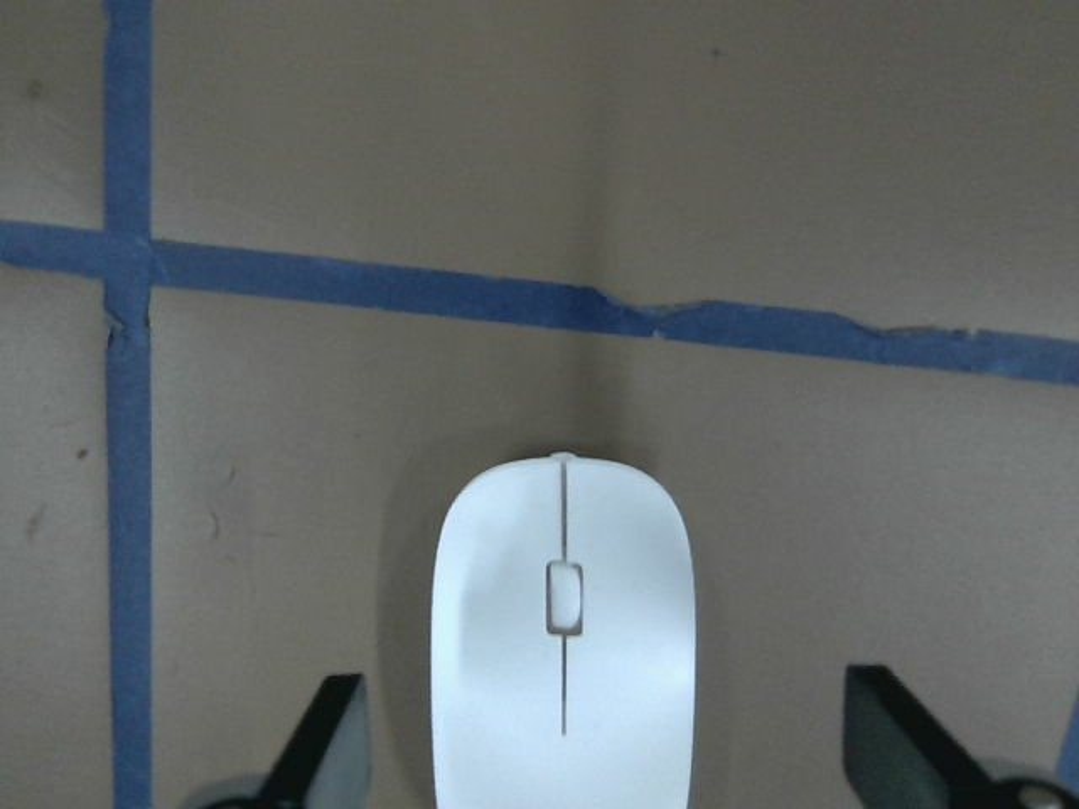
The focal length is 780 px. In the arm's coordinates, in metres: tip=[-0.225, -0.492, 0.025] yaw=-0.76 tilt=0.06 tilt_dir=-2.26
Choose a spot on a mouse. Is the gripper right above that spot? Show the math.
Mouse: at (563, 610)
Spot straight below the gripper: (598, 670)
Offset right in the picture ≈ -0.007 m
Offset up in the picture ≈ 0.013 m
Picture right, in the arm's axes = (cos(yaw), sin(yaw)) = (cos(-0.76), sin(-0.76)) = (0.725, -0.689)
Picture up, in the arm's axes = (-sin(yaw), cos(yaw)) = (0.689, 0.725)
Move = offset right × picture right + offset up × picture up = -0.007 × (0.725, -0.689) + 0.013 × (0.689, 0.725) = (0.004, 0.014) m
New position = tip + move = (-0.225, -0.492) + (0.004, 0.014) = (-0.221, -0.478) m
Distance to move = √(0.004² + 0.014²) = 0.015 m
Lined up (within 0.02 m)? 0.015 < 0.02, so yes
